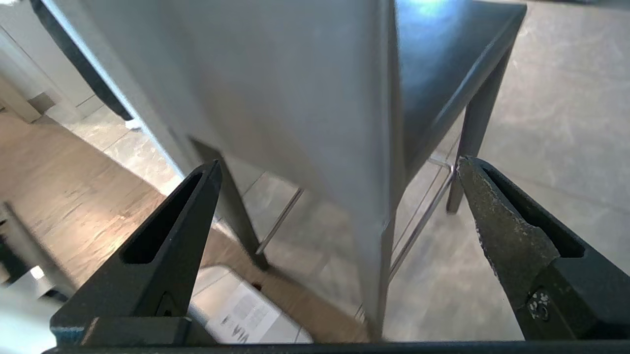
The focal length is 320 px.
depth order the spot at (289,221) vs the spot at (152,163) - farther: the spot at (152,163)
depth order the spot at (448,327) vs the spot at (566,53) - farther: the spot at (566,53)
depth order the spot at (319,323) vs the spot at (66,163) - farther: the spot at (66,163)
